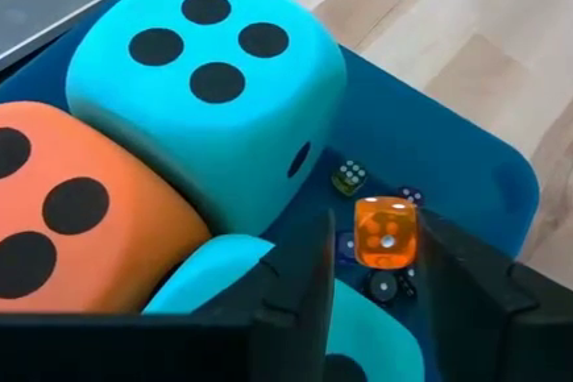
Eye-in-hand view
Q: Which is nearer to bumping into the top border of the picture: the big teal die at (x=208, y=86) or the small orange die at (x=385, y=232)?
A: The big teal die
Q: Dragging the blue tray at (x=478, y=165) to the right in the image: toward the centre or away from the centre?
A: Away from the centre
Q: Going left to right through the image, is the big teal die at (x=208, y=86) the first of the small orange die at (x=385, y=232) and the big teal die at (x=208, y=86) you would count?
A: Yes
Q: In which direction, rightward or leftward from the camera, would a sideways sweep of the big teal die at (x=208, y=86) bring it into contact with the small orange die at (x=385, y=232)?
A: Rightward
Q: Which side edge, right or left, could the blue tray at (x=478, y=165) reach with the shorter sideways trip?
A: Right
